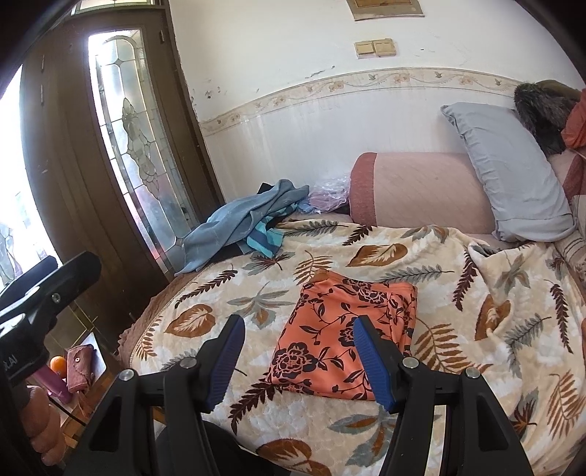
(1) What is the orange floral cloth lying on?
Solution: It is lying on the leaf-patterned bedspread.
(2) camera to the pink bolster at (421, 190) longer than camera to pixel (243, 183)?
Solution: no
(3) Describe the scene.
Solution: A bedroom is seen through a fisheye lens, with black gripper fingers in the foreground. A bed with a leaf-patterned cover holds an orange floral cloth, with cushions along the back and blue-grey fabric at the left. Behind it is a white wall with a decorative border, and a dark-framed patterned glass panel stands on the left.
